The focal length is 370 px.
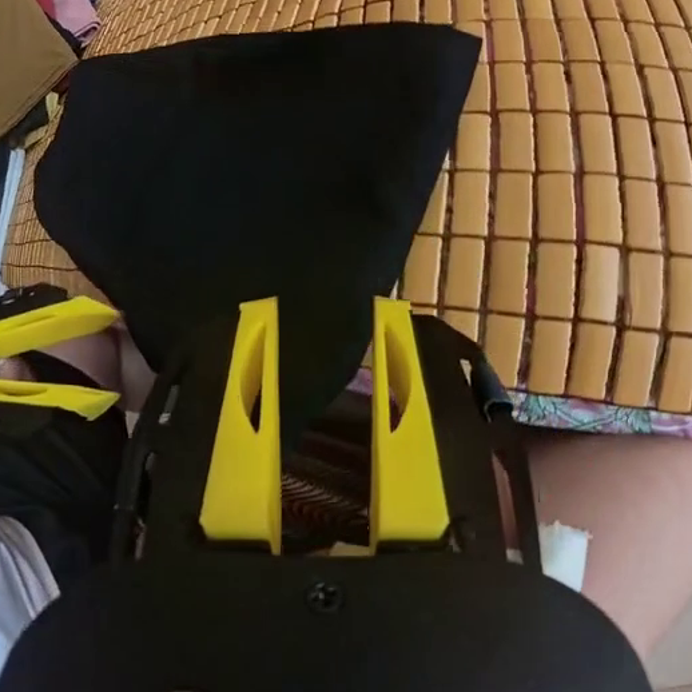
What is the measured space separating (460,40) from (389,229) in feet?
0.442

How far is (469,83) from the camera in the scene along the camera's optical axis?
18.2 cm

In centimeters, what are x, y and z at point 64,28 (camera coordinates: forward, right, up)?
(40.2, -51.8, 56.7)

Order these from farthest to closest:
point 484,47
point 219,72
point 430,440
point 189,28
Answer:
point 189,28 > point 219,72 > point 484,47 > point 430,440

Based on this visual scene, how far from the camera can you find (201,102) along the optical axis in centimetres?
25.2

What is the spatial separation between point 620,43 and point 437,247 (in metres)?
0.181

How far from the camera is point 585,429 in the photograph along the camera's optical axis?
0.632ft

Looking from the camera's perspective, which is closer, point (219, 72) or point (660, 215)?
point (660, 215)

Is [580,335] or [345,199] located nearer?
[580,335]

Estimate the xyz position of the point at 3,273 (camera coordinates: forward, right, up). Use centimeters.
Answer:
(54.9, -68.7, 12.5)

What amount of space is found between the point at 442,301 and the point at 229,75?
0.247 m

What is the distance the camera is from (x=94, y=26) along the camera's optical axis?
0.435 metres

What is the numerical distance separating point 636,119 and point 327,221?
0.190 metres

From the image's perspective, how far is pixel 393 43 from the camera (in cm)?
19.1

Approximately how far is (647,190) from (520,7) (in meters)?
0.151

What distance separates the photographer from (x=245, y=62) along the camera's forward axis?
23.7 centimetres

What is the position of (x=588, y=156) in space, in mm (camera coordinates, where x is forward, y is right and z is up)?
(159, 131, 95)

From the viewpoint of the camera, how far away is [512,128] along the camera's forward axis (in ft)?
0.574

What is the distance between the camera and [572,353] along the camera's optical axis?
169mm

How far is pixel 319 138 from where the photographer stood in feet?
0.694

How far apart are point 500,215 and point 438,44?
0.118 metres

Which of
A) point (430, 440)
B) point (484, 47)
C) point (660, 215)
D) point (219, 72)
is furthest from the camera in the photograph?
point (219, 72)
